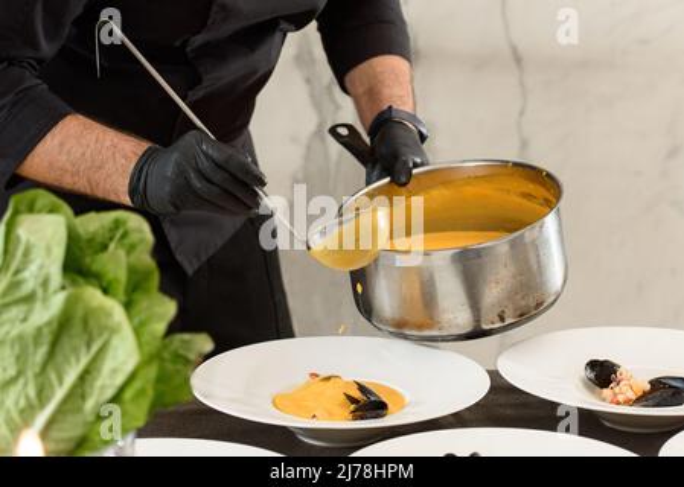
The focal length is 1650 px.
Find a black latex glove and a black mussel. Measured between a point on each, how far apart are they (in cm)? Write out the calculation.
Black latex glove: pixel (195, 178), depth ~ 177.2 cm
Black mussel: pixel (366, 404), depth ~ 157.8 cm
Offset across the image ~ 28.6 cm
Depth offset = 177.2 - 157.8 = 19.4 cm
Total distance = sqrt(offset across the image**2 + depth offset**2) = sqrt(28.6**2 + 19.4**2) = 34.6 cm
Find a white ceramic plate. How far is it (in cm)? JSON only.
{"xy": [348, 361], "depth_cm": 173.6}
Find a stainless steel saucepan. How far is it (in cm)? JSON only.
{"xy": [468, 270], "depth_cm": 158.4}
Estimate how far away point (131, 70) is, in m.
2.01
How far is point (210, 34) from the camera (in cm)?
199.5
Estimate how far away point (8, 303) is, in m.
1.20
